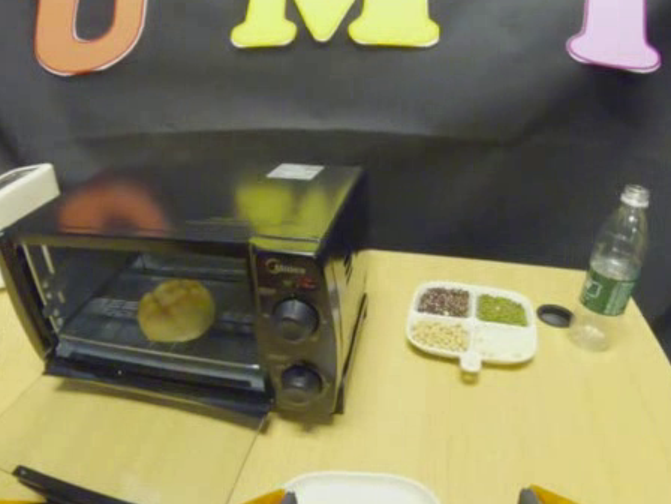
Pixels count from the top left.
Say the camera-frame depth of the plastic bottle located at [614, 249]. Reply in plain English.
It's 457 millimetres away.

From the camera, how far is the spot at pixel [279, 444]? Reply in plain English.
Approximately 400 millimetres.

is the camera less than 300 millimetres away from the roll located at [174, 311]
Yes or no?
No

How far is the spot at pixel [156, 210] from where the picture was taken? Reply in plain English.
It's about 424 millimetres away.

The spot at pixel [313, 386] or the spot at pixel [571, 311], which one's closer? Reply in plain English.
Should be the spot at pixel [313, 386].

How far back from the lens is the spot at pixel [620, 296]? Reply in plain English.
Depth: 466 millimetres.

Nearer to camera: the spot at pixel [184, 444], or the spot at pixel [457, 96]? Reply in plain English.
The spot at pixel [184, 444].

